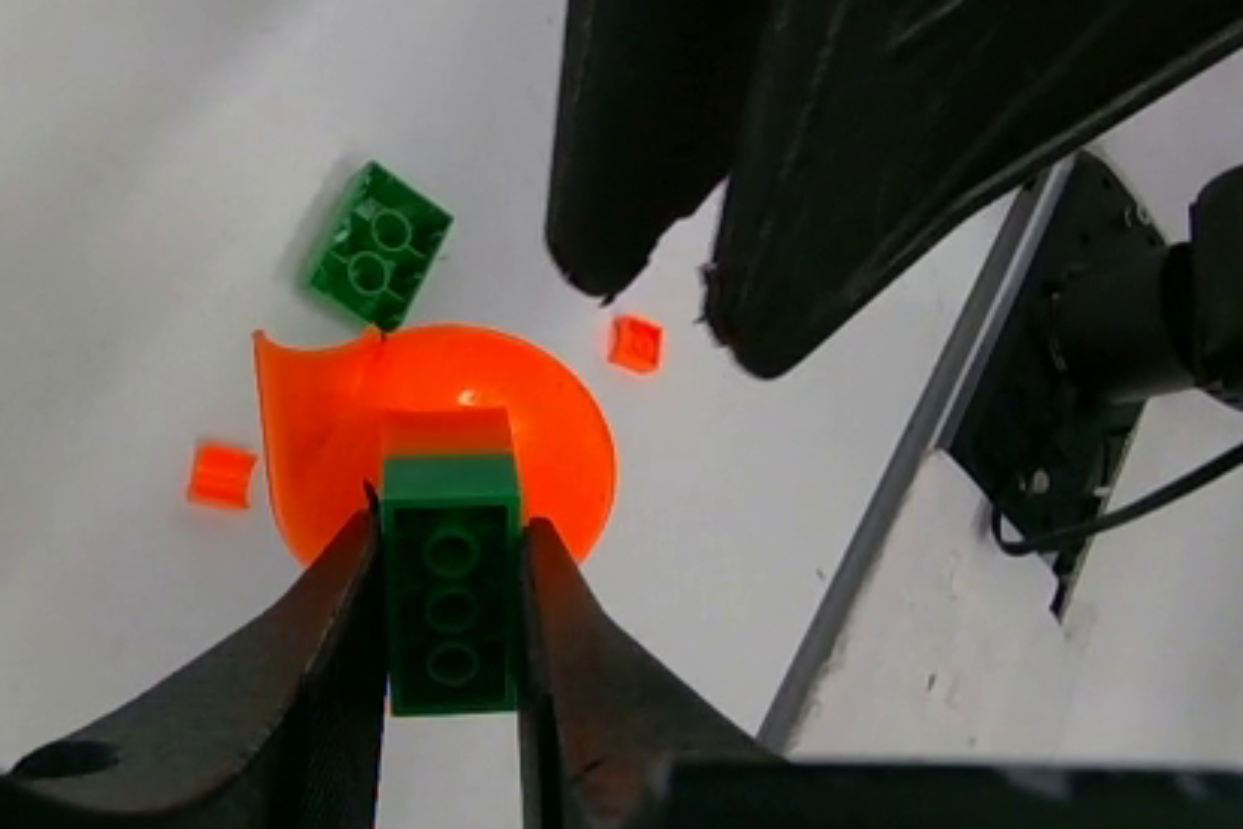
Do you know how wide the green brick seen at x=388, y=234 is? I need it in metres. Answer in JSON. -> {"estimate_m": 0.032}
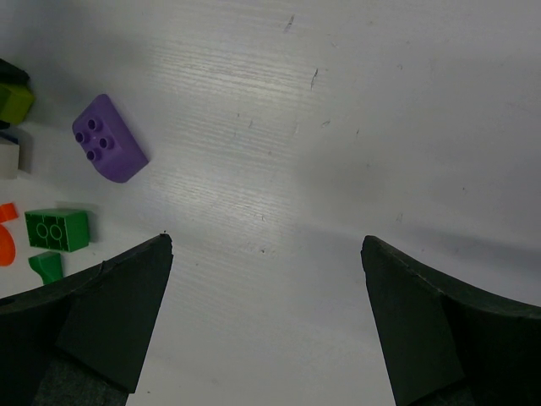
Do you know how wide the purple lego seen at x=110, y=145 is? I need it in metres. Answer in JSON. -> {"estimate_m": 0.036}
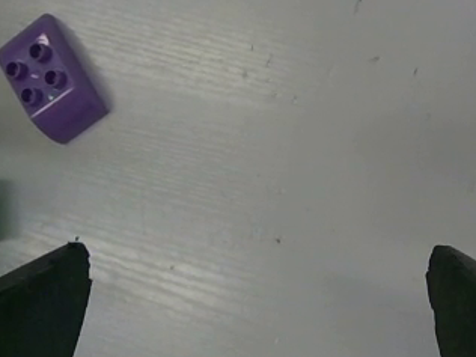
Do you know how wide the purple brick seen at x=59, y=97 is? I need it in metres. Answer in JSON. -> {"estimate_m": 0.035}
